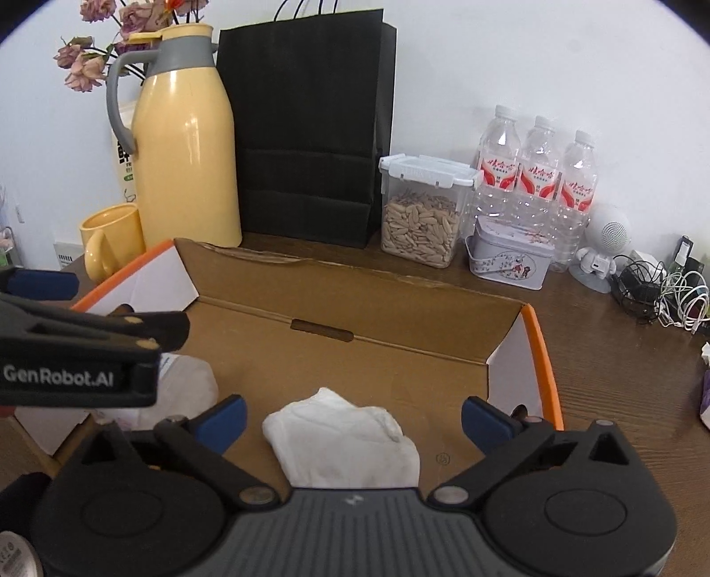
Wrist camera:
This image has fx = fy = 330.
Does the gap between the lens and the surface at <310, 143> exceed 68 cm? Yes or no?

no

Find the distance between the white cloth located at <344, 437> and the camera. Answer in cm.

20 cm

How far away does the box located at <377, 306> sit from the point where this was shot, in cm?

27 cm

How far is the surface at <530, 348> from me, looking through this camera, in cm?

20 cm

